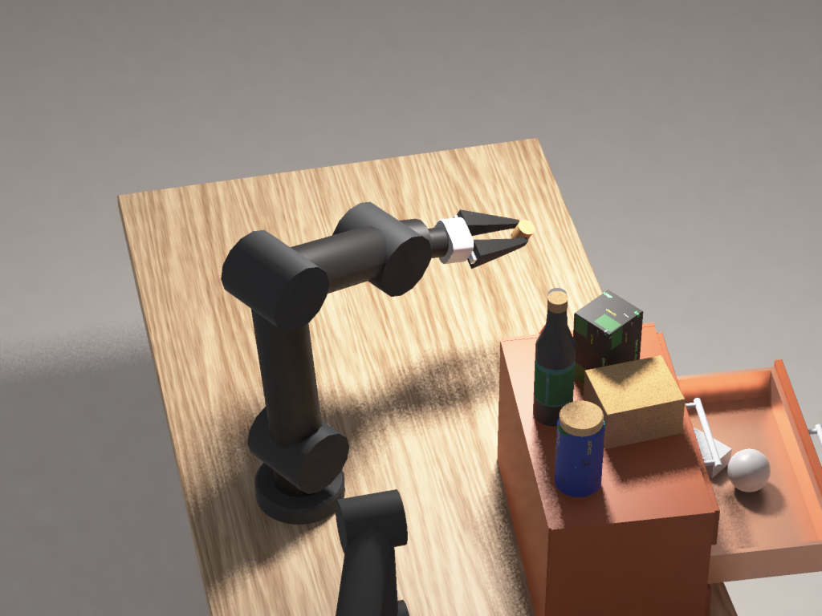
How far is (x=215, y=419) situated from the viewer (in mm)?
4522

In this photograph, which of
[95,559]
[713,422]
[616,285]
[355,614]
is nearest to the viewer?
[355,614]

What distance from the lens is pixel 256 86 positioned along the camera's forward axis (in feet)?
21.501

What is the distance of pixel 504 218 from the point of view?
4.473 meters

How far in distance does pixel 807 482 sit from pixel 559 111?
94.10 inches

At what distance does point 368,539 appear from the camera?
387.8cm

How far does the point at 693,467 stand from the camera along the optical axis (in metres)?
4.067

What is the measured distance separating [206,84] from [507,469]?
2.441 metres

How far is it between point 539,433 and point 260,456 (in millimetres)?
474

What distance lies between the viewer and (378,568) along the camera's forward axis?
12.676 feet

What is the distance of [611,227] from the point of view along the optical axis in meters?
6.153

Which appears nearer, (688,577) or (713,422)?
(688,577)

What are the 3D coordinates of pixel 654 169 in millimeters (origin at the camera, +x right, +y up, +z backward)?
(560, 319, -6310)

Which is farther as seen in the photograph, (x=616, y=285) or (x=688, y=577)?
(x=616, y=285)

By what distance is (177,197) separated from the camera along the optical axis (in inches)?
195.26

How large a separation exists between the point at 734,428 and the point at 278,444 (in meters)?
0.727

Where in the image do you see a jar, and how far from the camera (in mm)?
(579, 449), 3948 mm

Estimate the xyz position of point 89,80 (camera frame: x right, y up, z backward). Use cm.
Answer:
(-77.0, 54.5, -657.1)
